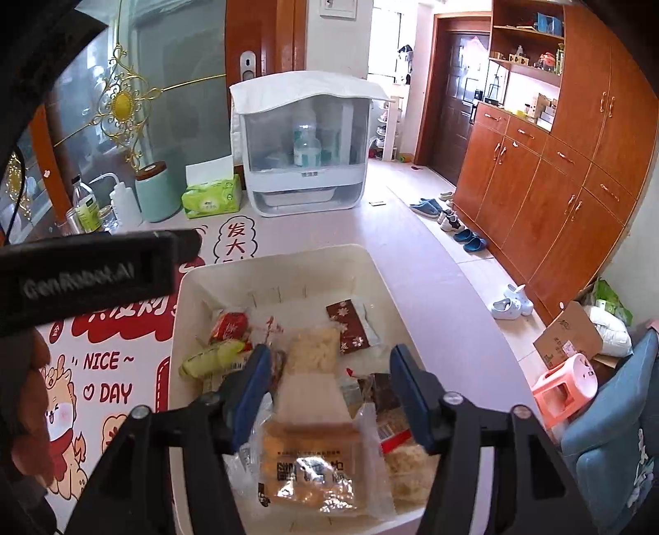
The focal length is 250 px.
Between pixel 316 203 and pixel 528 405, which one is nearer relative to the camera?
pixel 528 405

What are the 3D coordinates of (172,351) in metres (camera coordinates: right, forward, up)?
(-0.156, 0.207, -0.067)

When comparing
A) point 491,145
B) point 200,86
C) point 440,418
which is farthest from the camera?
point 491,145

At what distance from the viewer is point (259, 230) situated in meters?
0.486

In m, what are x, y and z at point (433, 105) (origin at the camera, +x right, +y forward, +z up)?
(1.211, 2.225, 2.089)

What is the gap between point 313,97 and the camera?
358 mm

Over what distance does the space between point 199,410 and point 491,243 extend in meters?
2.030

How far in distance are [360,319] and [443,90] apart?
3.155 meters

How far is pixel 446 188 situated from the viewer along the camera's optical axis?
2369 mm

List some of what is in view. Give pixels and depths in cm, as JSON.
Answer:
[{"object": "snack packets", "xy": [309, 469], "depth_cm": 15.1}]

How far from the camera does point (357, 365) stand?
0.981 feet

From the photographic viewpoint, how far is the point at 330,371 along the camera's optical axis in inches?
10.34

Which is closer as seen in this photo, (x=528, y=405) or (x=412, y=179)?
(x=528, y=405)

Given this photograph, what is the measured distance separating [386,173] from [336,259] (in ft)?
8.300

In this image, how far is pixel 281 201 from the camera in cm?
49.9

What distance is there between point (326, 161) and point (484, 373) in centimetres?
45.6

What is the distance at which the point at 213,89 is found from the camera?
0.422 meters

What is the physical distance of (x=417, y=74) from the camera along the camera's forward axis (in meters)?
2.044
